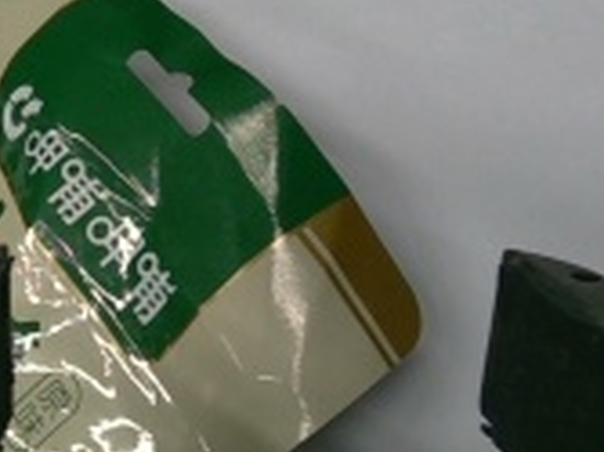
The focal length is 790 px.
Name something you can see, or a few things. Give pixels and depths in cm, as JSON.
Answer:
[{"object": "pouch", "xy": [41, 330], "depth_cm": 14.6}]

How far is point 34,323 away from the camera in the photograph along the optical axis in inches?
5.77

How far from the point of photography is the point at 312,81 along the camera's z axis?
6.97 inches

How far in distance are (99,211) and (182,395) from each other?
39 millimetres

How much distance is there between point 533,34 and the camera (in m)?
0.174

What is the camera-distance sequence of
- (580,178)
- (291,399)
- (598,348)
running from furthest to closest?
(580,178) > (291,399) > (598,348)

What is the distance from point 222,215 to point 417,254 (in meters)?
0.038

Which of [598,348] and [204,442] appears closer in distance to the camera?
[598,348]

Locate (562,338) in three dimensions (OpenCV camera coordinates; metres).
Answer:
(0.027, 0.012, 0.087)

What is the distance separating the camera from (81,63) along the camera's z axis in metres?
0.157

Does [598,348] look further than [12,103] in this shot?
No

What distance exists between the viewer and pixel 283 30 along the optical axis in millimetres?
186

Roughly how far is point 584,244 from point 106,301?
86mm

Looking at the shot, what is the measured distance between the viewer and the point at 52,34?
0.530 feet

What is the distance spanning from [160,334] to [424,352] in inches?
1.84

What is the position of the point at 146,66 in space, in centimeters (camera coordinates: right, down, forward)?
(-3.1, -3.2, 15.4)

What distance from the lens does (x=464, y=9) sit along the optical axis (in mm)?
180

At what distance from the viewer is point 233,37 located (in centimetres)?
18.8
